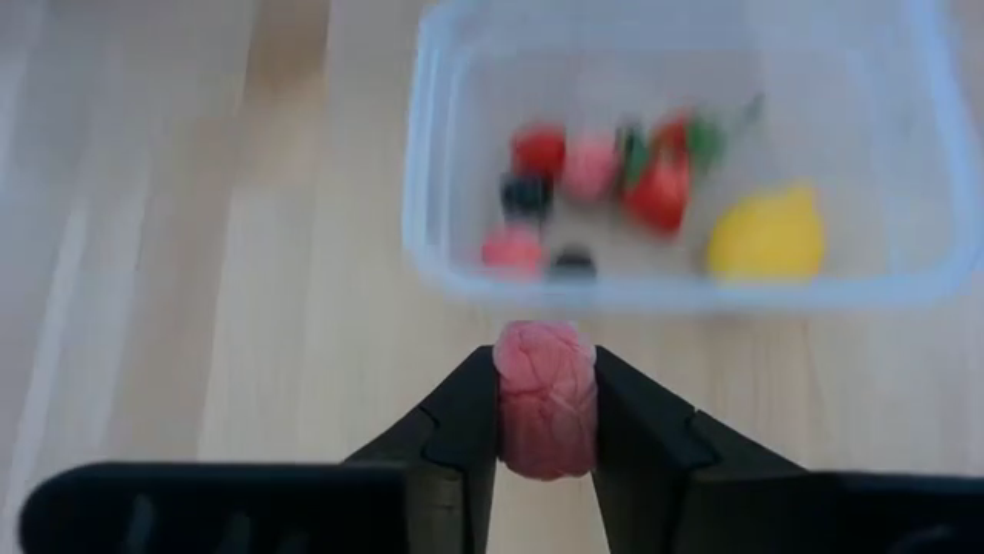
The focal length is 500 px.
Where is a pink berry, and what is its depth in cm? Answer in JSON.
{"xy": [546, 399], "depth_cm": 9.0}
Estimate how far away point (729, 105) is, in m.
0.253
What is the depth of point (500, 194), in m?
0.238
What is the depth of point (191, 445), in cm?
23.3
